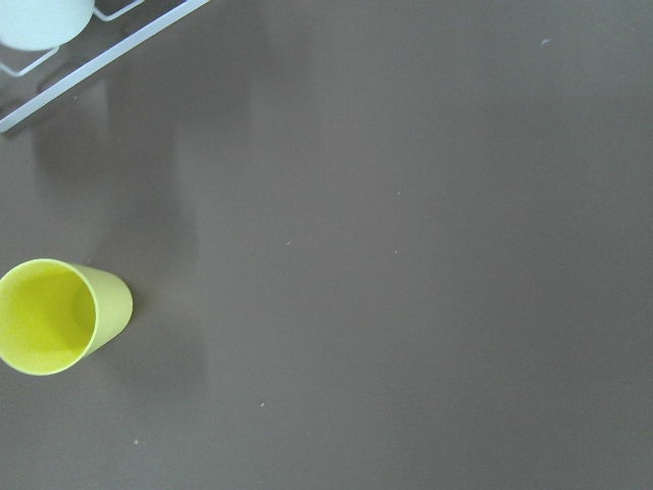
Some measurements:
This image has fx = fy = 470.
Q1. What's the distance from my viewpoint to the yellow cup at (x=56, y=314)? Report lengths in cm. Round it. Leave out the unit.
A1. 38

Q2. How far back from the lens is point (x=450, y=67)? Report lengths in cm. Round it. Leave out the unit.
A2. 40

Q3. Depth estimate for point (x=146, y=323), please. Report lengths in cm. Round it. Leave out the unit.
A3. 40

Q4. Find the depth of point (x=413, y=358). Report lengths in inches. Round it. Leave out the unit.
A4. 16

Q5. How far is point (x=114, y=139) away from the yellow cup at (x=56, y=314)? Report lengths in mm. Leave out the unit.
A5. 153

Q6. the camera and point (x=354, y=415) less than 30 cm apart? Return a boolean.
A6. false

